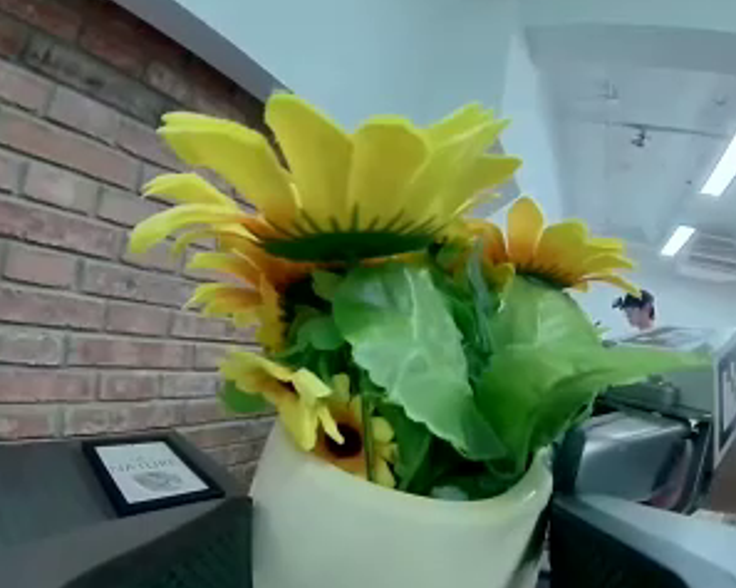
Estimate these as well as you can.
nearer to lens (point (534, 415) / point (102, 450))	Point (534, 415).
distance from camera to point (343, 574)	8 centimeters.
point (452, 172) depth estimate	9 centimeters.
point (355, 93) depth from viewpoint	77 centimeters.
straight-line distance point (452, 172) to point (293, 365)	6 centimeters.
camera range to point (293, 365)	10 centimeters.
